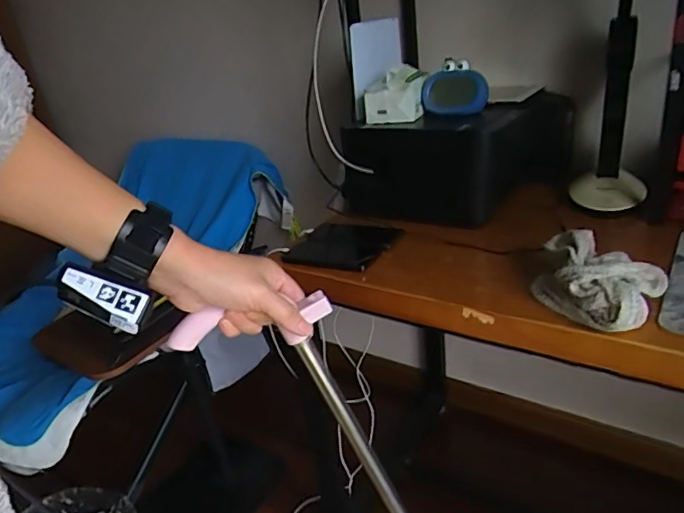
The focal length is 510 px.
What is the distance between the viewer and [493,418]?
1451 millimetres

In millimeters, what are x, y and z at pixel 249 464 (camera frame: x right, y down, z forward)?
(-247, 556, 1372)

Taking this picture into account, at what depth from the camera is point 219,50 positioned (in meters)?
1.61

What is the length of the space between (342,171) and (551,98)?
0.43 m

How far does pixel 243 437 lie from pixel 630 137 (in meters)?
1.19

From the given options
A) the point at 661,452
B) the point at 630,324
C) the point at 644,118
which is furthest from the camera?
the point at 661,452

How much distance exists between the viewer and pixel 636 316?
55.4 cm

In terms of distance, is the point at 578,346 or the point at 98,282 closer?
the point at 98,282

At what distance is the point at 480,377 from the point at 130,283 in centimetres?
121.9

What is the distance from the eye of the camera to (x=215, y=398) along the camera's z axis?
4.844 ft

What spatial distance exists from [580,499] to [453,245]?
2.549ft

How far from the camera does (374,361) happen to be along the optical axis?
5.309ft

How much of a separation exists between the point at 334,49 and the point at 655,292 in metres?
0.74

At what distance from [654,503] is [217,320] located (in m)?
1.21

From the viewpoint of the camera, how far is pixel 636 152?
104.7 cm

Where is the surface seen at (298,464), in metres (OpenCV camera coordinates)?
(-0.112, 0.541, 1.334)

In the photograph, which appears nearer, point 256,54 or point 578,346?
point 578,346

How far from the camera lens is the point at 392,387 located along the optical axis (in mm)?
1611

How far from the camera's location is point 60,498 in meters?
1.08

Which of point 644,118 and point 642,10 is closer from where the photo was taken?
point 642,10

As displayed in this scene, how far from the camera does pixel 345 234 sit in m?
0.91

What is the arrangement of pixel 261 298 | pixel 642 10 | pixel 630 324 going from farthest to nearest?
pixel 642 10
pixel 630 324
pixel 261 298

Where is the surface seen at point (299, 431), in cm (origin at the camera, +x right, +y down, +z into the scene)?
(-11.4, 47.0, 138.3)
